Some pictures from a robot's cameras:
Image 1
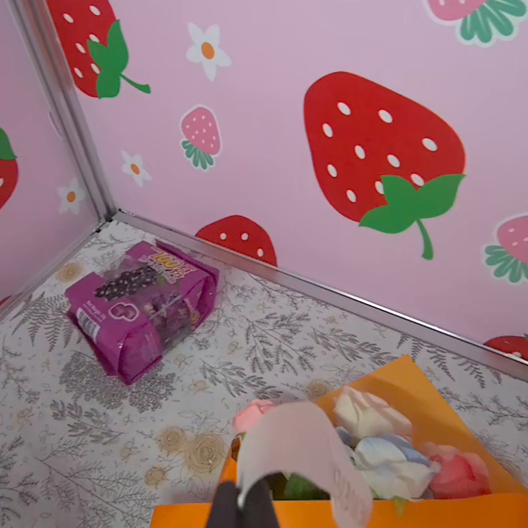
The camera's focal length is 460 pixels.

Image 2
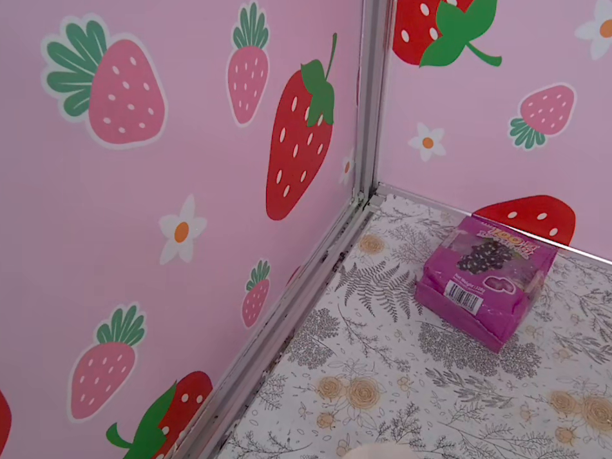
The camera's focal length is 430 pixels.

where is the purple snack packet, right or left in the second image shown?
Right
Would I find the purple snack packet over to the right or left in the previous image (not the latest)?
Left
